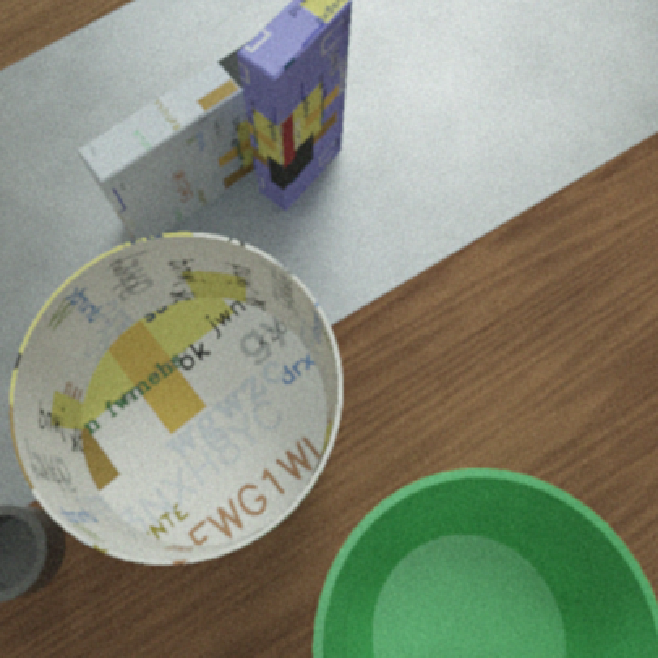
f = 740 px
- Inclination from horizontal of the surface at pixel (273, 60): 0 degrees
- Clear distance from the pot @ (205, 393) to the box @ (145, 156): 2.8 centimetres
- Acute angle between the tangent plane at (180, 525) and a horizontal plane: 0 degrees
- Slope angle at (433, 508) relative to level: 63 degrees
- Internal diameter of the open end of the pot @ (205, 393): 10.5 centimetres
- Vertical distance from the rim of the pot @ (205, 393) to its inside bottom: 6.3 centimetres
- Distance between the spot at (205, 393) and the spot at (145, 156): 9.8 centimetres
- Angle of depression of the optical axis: 75 degrees
